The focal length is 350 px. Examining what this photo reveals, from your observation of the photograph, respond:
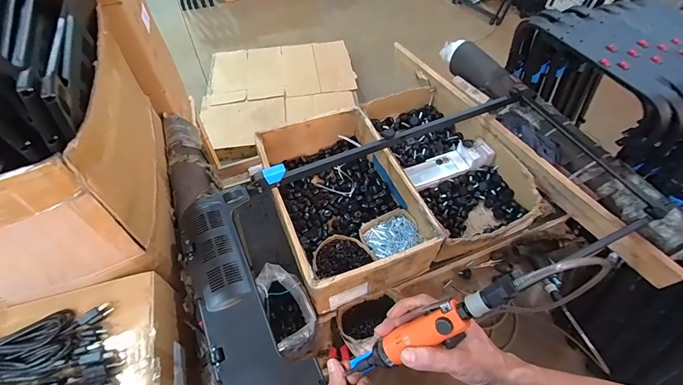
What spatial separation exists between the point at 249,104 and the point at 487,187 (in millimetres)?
1594

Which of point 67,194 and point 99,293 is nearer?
point 67,194

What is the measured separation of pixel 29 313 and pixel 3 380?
111 millimetres

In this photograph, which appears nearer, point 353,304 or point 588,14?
point 353,304

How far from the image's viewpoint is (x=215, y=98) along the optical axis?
2.342 meters

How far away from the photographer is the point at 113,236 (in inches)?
24.86

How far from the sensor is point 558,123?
3.302ft

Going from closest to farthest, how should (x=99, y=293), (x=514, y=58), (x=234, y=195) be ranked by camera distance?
(x=99, y=293) < (x=234, y=195) < (x=514, y=58)

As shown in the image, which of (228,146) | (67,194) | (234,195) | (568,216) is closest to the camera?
(67,194)

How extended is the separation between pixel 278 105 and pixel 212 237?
1580 mm

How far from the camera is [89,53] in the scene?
63.6 centimetres

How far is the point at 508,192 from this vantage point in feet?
3.508

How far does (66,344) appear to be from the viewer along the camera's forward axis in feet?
2.005

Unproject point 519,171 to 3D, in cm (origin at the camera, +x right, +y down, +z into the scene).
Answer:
(52.0, -6.0, 102.0)

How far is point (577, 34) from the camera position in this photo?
102.4 centimetres

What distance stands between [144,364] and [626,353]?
51.06 inches

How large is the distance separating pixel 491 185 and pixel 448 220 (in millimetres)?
190

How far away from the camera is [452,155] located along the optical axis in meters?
1.133

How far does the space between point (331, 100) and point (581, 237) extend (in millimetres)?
1649

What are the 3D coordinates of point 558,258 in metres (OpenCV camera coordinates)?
(0.616, 0.188, 0.992)

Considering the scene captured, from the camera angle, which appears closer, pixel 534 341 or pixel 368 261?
pixel 368 261

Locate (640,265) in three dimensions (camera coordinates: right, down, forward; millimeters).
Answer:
(735, 181, 858)

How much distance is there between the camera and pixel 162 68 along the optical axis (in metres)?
1.080
